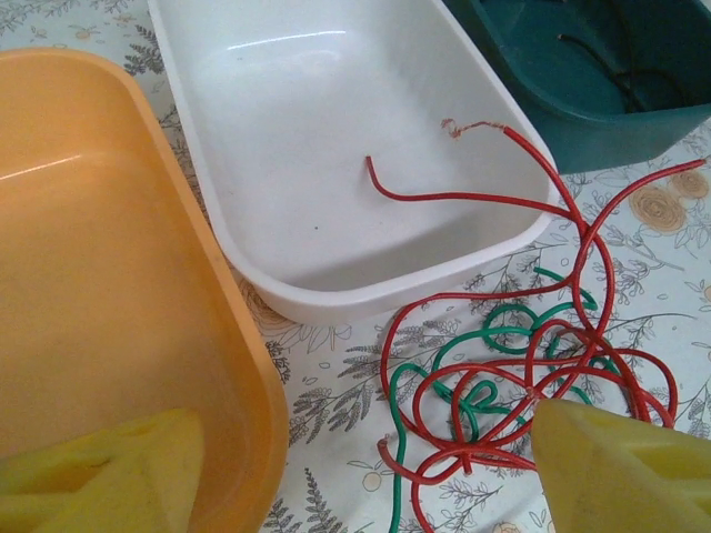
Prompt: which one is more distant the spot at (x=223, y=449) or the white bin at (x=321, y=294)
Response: spot at (x=223, y=449)

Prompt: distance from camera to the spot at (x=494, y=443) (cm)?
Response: 20.2

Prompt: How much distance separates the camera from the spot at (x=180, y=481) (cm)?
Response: 8.3

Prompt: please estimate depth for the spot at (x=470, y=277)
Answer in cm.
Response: 23.6

